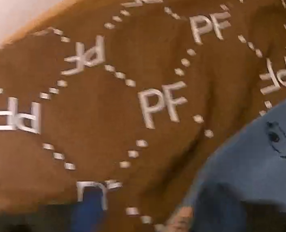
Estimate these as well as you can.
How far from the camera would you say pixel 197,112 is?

20.2 centimeters.

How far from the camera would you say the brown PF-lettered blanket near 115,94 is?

20.6 centimeters.

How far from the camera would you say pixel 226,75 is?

21.1 centimeters.

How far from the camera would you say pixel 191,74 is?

21.2 centimeters.

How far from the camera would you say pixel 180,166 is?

18.7 centimeters.

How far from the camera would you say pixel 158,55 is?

21.8 centimeters.

